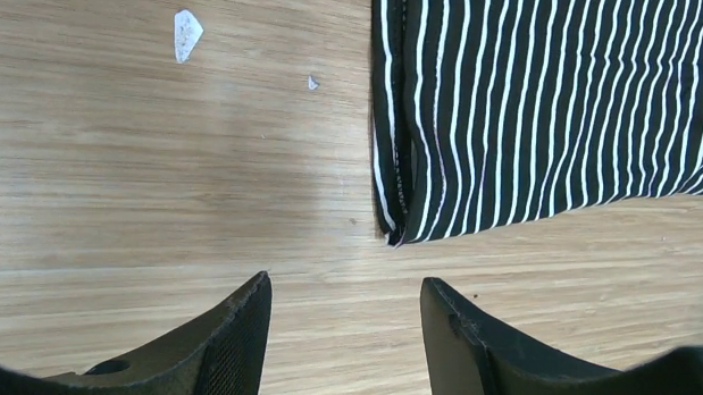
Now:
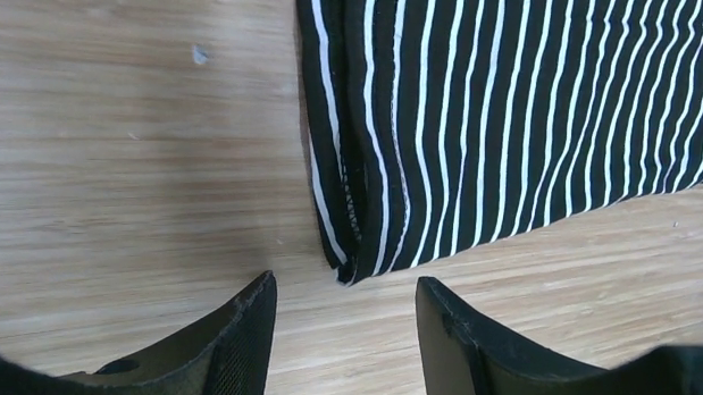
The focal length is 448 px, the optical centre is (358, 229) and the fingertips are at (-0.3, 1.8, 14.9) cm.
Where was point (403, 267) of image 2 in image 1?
[438, 237]
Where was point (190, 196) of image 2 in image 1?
[294, 183]
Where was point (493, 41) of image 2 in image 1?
[507, 66]
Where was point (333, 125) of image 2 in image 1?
[390, 121]
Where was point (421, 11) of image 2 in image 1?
[457, 42]
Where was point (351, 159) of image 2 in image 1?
[402, 147]
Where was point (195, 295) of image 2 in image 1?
[289, 261]
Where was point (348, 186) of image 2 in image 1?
[398, 169]
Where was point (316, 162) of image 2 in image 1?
[377, 148]
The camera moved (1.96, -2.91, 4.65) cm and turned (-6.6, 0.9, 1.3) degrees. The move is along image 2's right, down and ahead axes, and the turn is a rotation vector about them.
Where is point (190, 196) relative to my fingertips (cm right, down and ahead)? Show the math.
Match in image 1: (294, 183)
Lens distortion: small
Without the rotation = (294, 183) rotated by (6.6, -0.9, -1.3) degrees = (284, 131)
Shift in x = 284 - 190 = 94 px
Pixels from centre = 284 - 358 = -74 px
Depth = (focal length * move right - pixels from centre * move ahead) / shift = (448 * 1.96 - (-74) * 4.65) / 94 = (878.08 - (-344.1)) / 94 = 1222.18 / 94 = 13.0 cm
Right of the camera = (x - centre x) * depth / focal length = (190 - 358) * 13.0 / 448 = -4.9 cm
Down from the camera = (y - centre y) * depth / focal length = (196 - 229) * 13.0 / 448 = -1.0 cm
Offset = (right, down, depth) - fingertips = (-4.9, -1.0, 13.0) - (-0.3, 1.8, 14.9) = (-4.6, -2.8, -1.9) cm
Between the fingers? no
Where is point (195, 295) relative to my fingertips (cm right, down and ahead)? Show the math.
Match in image 1: (289, 261)
Lens distortion: small
Without the rotation = (289, 261) rotated by (6.6, -0.9, -1.3) degrees = (282, 211)
Shift in x = 282 - 195 = 87 px
Pixels from centre = 282 - 358 = -76 px
Depth = (focal length * move right - pixels from centre * move ahead) / shift = (448 * 1.96 - (-76) * 4.65) / 87 = (878.08 - (-353.4)) / 87 = 1231.48 / 87 = 14.2 cm
Right of the camera = (x - centre x) * depth / focal length = (195 - 358) * 14.2 / 448 = -5.2 cm
Down from the camera = (y - centre y) * depth / focal length = (295 - 229) * 14.2 / 448 = 2.1 cm
Offset = (right, down, depth) - fingertips = (-5.2, 2.1, 14.2) - (-0.3, 1.8, 14.9) = (-4.9, 0.3, -0.7) cm
Between the fingers? maybe
